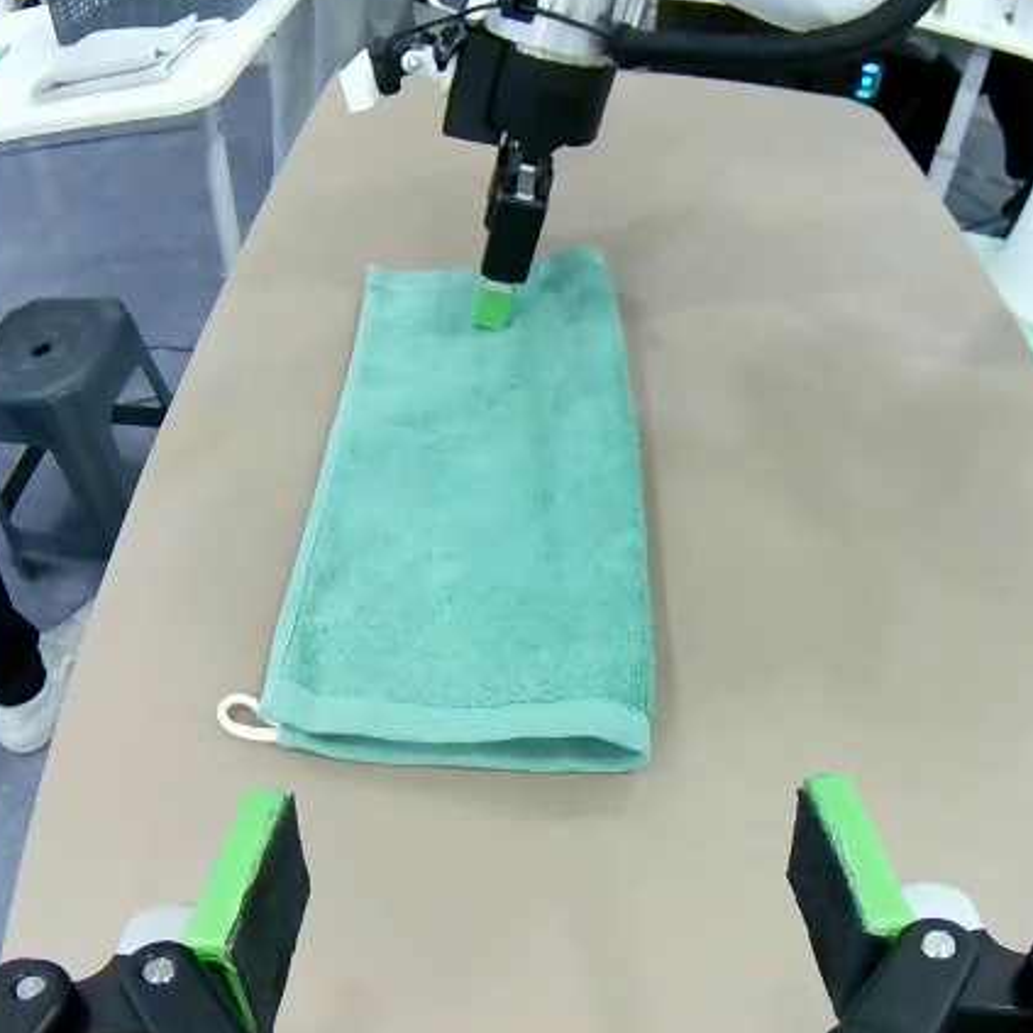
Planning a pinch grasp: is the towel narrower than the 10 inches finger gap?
Yes

